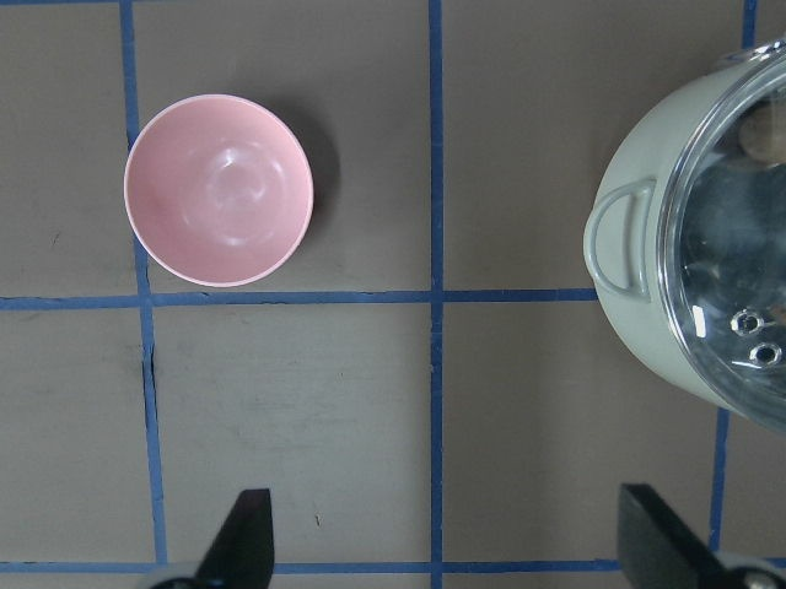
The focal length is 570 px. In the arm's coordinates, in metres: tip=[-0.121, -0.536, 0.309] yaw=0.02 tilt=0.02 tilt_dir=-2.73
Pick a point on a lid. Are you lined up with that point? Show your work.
Lid: pixel (721, 232)
Where the gripper would land: (418, 323)
Offset right in the picture ~ 0.222 m
Offset up in the picture ~ 0.073 m
Picture right, in the arm's axes = (cos(yaw), sin(yaw)) = (cos(0.02), sin(0.02)) = (1.000, 0.020)
Picture up, in the arm's axes = (-sin(yaw), cos(yaw)) = (-0.020, 1.000)
Move = offset right * picture right + offset up * picture up = 0.222 * (1.000, 0.020) + 0.073 * (-0.020, 1.000) = (0.221, 0.077) m
Target = tip + move = (-0.121, -0.536) + (0.221, 0.077) = (0.100, -0.459) m
Length of the move = sqrt(0.221**2 + 0.077**2) = 0.234 m
Lined up (within 0.02 m)? 0.234 >= 0.02, so no
